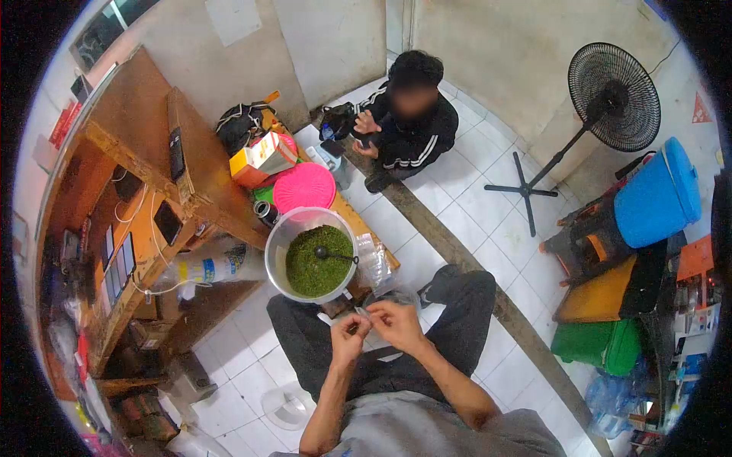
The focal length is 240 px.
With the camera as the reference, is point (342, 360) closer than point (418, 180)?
Yes

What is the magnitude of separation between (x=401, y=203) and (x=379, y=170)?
25.3 centimetres

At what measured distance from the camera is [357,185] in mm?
1459

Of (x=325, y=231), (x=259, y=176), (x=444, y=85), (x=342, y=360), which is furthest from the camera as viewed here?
(x=444, y=85)

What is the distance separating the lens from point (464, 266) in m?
1.205

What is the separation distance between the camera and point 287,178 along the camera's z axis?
0.892 meters

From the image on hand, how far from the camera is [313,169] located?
887 millimetres

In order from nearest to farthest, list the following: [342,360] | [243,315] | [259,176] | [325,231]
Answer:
[342,360], [325,231], [259,176], [243,315]

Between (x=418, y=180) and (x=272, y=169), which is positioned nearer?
(x=272, y=169)

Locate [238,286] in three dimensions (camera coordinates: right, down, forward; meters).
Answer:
(-0.714, 0.317, 1.076)

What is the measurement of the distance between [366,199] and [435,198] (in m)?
0.422

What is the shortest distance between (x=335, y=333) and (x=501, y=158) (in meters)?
1.599

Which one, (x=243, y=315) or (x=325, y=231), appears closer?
(x=325, y=231)

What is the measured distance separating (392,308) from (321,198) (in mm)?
568

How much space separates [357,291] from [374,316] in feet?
1.074

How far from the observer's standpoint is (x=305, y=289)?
64.1cm

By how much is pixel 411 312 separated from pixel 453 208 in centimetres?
106.8

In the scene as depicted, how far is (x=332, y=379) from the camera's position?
0.382 meters

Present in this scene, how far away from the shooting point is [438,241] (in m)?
1.283

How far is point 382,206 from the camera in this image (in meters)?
1.380

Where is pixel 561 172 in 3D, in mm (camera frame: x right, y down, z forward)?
(1411, -413, 1301)

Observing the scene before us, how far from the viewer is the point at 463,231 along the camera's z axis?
1.298 meters

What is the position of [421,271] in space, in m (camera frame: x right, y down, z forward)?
(0.251, 0.229, 1.173)
